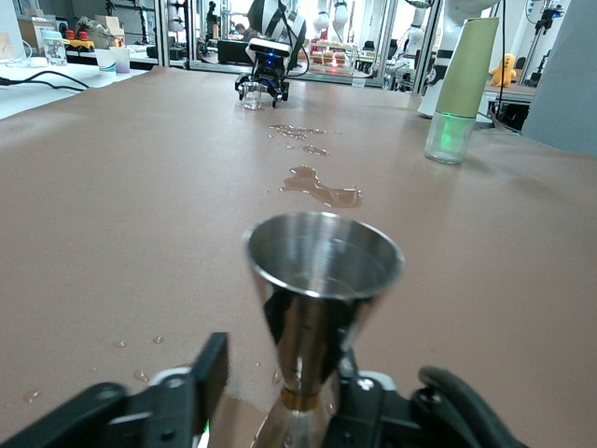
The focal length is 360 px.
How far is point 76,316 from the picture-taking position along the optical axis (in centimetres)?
23.2

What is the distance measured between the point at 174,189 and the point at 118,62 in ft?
4.210

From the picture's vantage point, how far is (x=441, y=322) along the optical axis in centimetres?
26.4

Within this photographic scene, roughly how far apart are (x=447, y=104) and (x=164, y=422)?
667 mm

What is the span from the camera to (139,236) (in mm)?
328

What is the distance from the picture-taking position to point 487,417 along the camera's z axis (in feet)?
0.311

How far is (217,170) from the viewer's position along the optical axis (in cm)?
50.4

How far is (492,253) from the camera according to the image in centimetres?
36.7

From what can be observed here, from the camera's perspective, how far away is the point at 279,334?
0.109 meters

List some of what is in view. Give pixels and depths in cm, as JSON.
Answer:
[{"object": "tall pale yellow-green bottle", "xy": [462, 83], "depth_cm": 60.0}, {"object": "shiny metal jigger", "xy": [322, 281], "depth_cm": 12.7}]

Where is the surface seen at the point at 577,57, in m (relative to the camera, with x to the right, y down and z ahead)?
(1.172, -0.723, 1.523)

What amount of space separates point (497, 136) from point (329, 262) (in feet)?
3.230

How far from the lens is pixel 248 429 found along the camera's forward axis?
17.7 centimetres

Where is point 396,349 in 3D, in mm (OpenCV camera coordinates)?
(62, 79, 236)

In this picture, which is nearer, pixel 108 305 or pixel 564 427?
pixel 564 427

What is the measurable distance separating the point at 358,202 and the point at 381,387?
0.349 m

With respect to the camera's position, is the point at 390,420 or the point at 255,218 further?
the point at 255,218

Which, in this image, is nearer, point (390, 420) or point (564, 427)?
point (390, 420)
